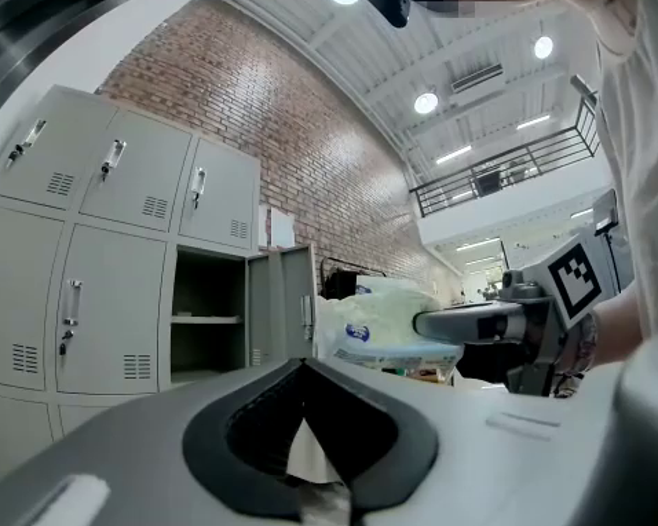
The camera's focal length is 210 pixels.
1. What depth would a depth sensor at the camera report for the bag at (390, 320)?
Approx. 0.7 feet.
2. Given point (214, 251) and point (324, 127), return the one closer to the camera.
Point (214, 251).
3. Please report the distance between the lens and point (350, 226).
Approx. 7.4 feet.
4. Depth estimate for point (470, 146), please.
Approx. 16.8 feet.
